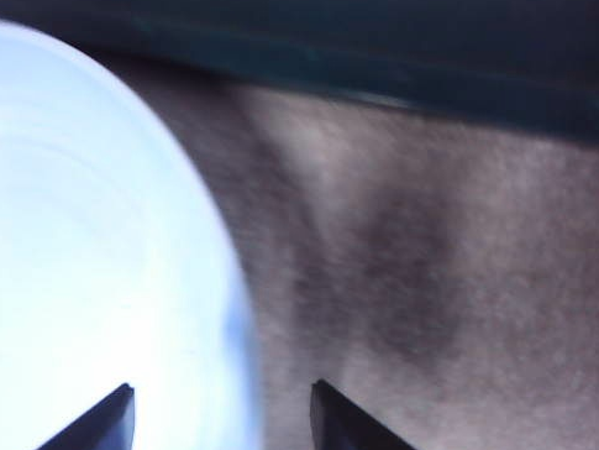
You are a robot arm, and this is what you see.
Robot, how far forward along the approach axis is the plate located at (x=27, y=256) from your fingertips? approx. 6.2 cm
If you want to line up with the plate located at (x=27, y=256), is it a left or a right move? left
